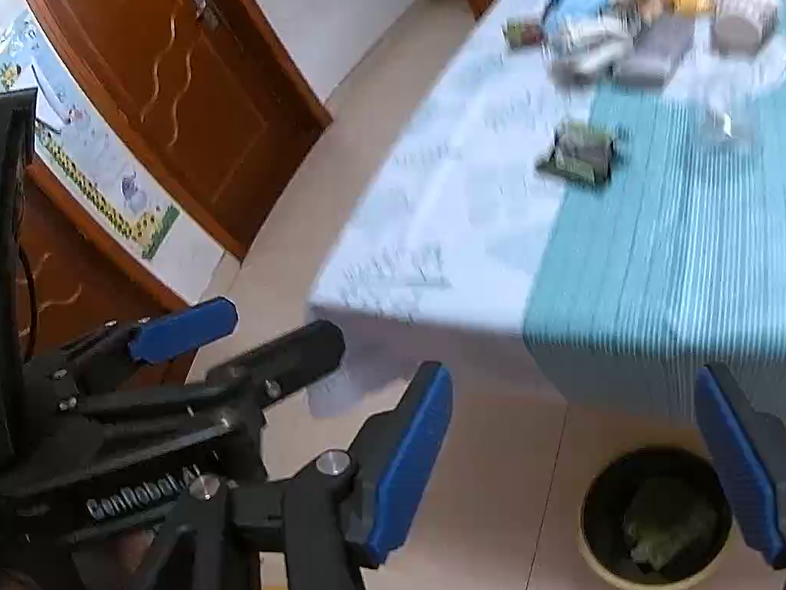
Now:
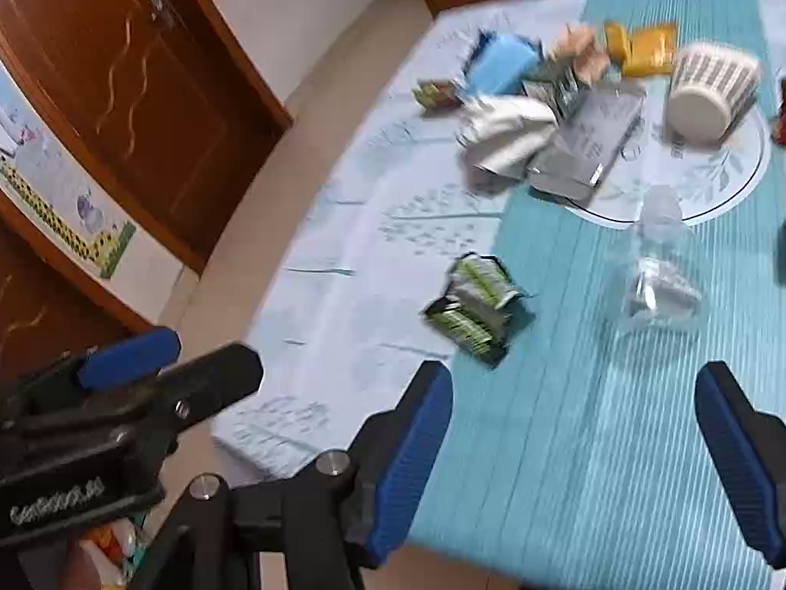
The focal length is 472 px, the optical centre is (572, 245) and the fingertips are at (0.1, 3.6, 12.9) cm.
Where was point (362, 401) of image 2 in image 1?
[479, 237]
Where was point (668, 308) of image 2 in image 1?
[736, 136]
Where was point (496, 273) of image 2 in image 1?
[597, 129]
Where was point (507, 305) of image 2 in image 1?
[612, 140]
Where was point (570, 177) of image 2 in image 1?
[645, 73]
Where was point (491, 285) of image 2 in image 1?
[596, 135]
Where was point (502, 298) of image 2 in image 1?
[608, 136]
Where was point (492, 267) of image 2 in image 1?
[593, 127]
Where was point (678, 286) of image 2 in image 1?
[740, 124]
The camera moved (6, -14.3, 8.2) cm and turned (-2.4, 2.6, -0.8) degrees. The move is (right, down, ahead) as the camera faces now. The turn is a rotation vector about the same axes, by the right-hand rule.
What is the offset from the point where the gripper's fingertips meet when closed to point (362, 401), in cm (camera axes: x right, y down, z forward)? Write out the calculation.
Match in image 1: (479, 237)
Lens distortion: too large to triangulate
Depth ≈ 31.5 cm
Right of the camera ≈ -15.8 cm
Down from the camera ≈ 11.7 cm
From the fingertips = (right, down, depth) - fingertips = (-15.8, 11.7, 31.5) - (0.1, 3.6, 12.9) = (-15.9, 8.1, 18.6) cm
Between the fingers? no
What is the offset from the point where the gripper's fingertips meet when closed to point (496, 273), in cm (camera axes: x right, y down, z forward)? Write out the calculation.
Match in image 1: (597, 129)
Lens distortion: small
Corrected for the turn = (597, 129) rotated by (2.4, -2.6, 0.8) degrees = (577, 108)
Shift in y = 108 - 273 = -165 px
Pixels from centre = 108 - 245 = -137 px
Depth = (focal length · move down - pixels from centre · move ahead) / shift = (472 · (-14.3) - (-137) · 8.2) / (-165) = (-6749.6 - (-1123.4)) / (-165) = -5626.2 / (-165) = 34.1 cm
Right of the camera = (x - centre x) · depth / focal length = (496 - 572) · 34.1 / 472 = -5.5 cm
Down from the camera = (y - centre y) · depth / focal length = (273 - 245) · 34.1 / 472 = 2.0 cm
From the fingertips = (right, down, depth) - fingertips = (-5.5, 2.0, 34.1) - (0.1, 3.6, 12.9) = (-5.6, -1.6, 21.2) cm
Between the fingers? no
